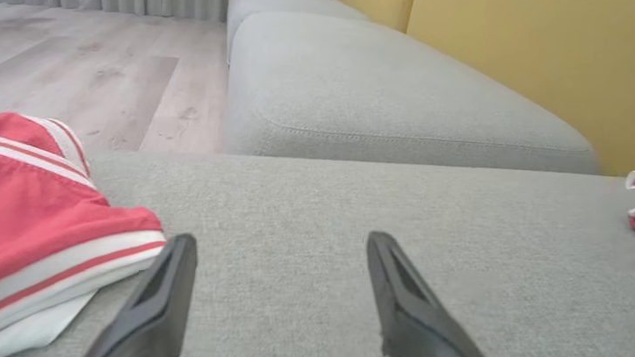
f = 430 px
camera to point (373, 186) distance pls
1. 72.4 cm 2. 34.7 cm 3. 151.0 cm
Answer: 2
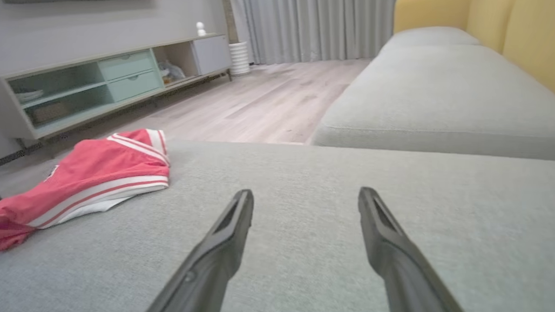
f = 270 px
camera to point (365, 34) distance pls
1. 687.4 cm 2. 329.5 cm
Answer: 2
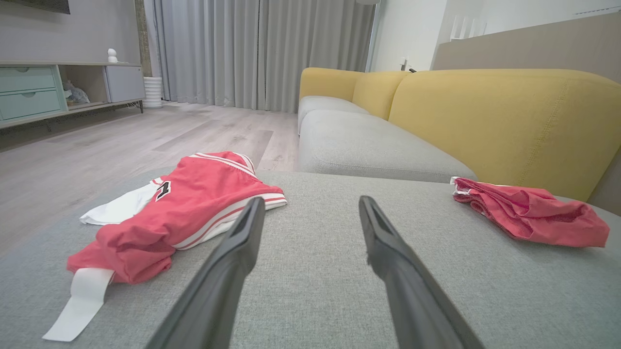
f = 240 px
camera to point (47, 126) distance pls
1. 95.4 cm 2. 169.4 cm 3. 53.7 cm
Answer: 2
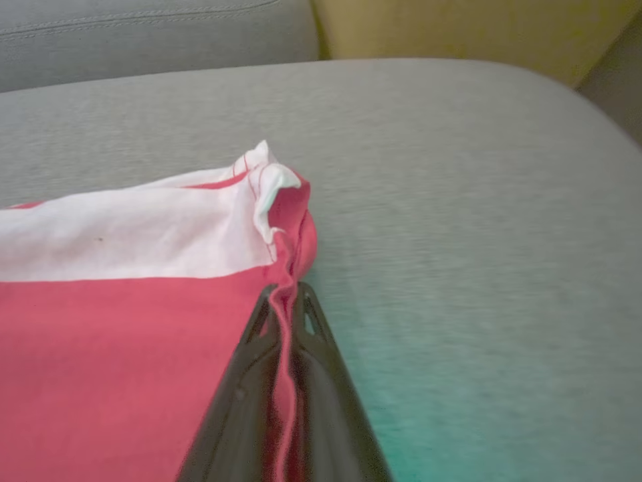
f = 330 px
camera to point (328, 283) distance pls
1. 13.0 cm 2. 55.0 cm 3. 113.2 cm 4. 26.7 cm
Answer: 1
